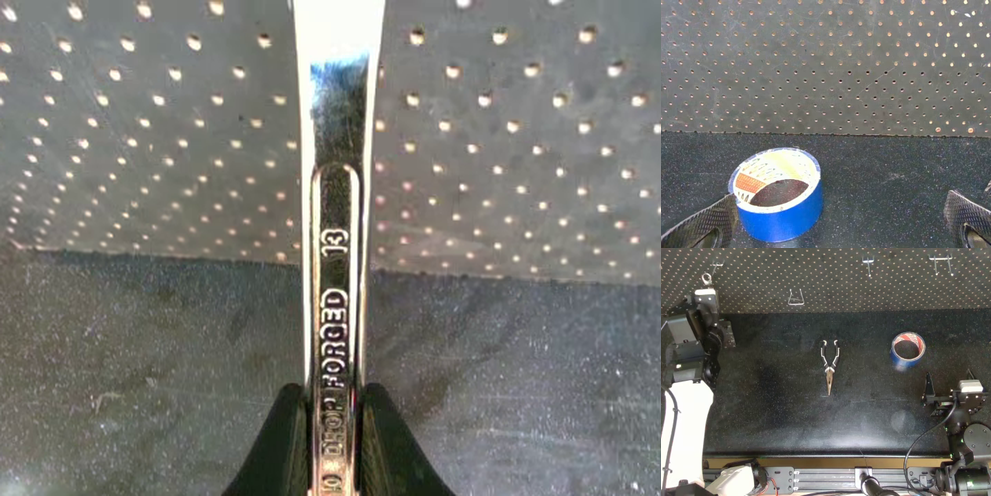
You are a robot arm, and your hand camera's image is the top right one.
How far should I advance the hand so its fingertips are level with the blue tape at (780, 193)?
0.127 meters
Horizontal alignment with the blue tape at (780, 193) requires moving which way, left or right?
left
